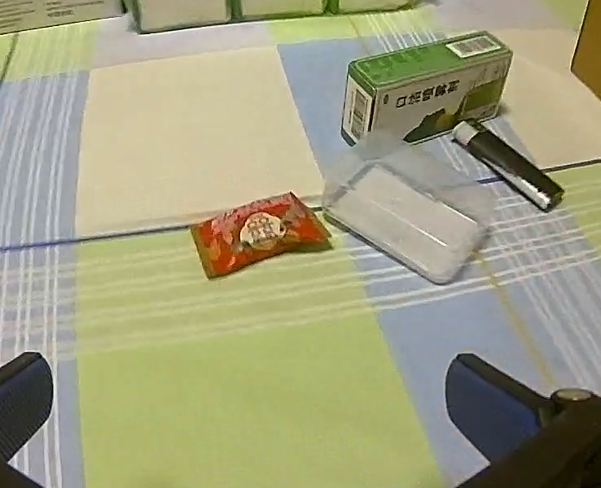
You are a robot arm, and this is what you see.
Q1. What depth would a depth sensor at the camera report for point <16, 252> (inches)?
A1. about 12.4 in

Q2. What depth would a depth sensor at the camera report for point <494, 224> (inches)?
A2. about 13.8 in

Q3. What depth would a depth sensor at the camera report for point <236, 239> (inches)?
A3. about 12.7 in

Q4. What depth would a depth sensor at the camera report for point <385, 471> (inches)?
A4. about 9.8 in

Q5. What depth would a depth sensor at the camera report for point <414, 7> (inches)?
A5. about 20.5 in

